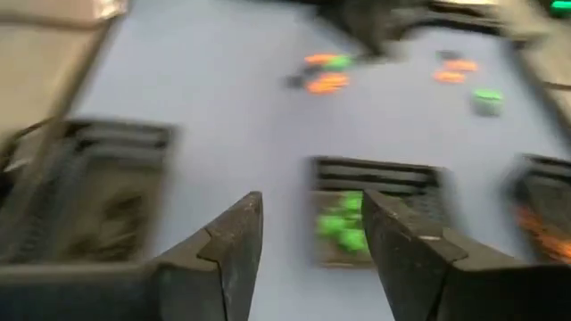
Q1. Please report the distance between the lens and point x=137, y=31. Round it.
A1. 44 centimetres

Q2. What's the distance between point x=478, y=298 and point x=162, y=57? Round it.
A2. 45 centimetres

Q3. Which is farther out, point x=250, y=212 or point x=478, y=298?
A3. point x=250, y=212

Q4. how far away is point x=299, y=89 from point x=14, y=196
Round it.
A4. 33 centimetres

